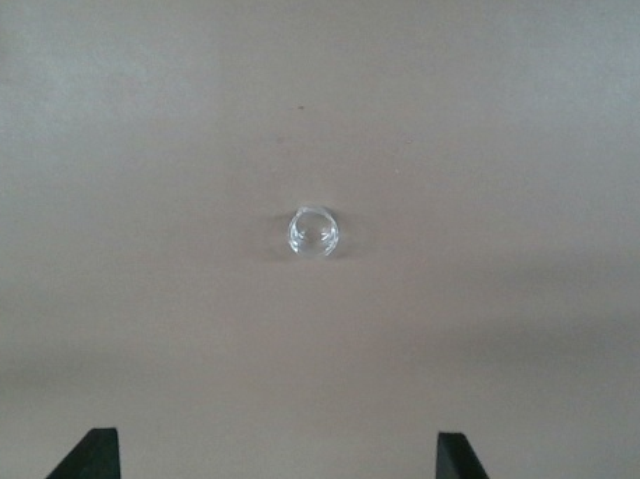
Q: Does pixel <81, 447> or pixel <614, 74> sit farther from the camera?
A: It would be pixel <614, 74>.
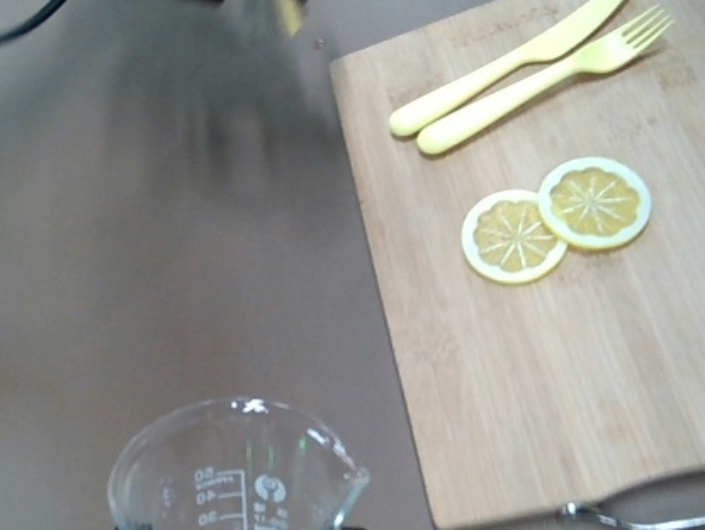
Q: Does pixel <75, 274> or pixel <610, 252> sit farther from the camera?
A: It would be pixel <75, 274>.
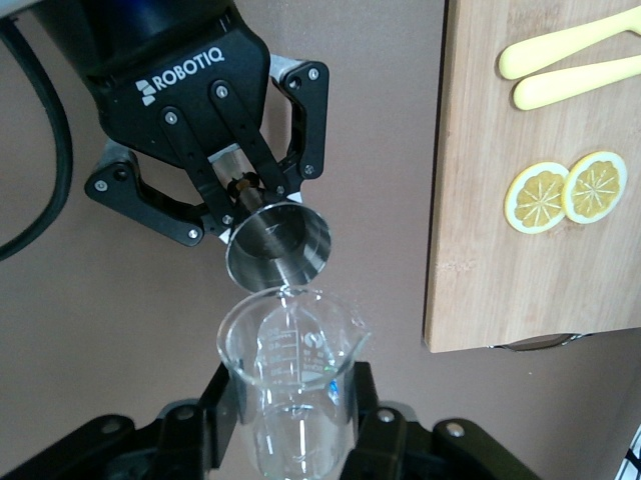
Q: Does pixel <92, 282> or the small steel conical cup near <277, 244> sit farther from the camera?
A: It would be pixel <92, 282>.
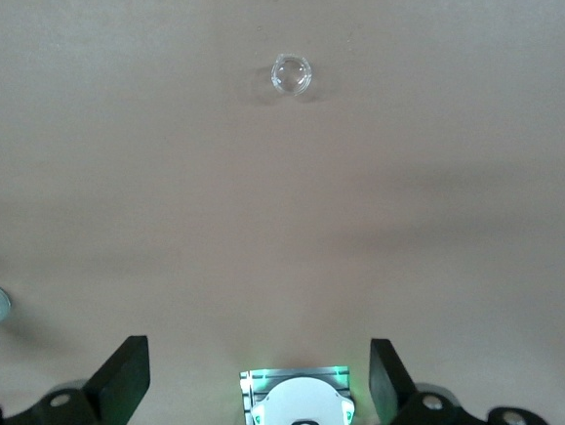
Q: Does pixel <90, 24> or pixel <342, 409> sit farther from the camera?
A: It would be pixel <342, 409>.
